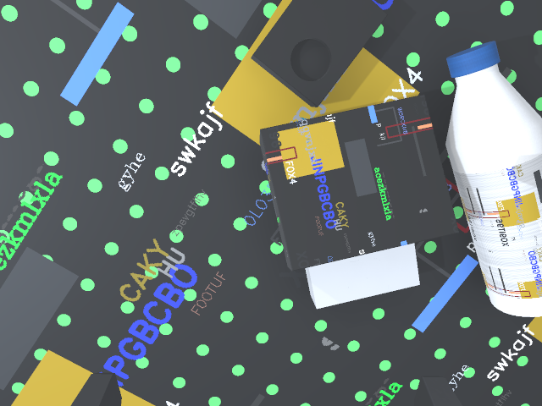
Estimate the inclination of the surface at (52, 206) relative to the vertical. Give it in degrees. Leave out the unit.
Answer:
90
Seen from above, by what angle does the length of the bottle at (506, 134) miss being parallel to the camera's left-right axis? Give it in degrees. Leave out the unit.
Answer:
69
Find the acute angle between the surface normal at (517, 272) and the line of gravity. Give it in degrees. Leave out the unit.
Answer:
40
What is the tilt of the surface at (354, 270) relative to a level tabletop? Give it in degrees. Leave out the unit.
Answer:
0
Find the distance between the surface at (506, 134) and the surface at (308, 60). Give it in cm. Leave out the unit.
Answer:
13
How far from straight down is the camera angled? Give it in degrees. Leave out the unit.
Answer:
14
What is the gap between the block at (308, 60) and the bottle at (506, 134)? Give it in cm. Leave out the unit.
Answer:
5
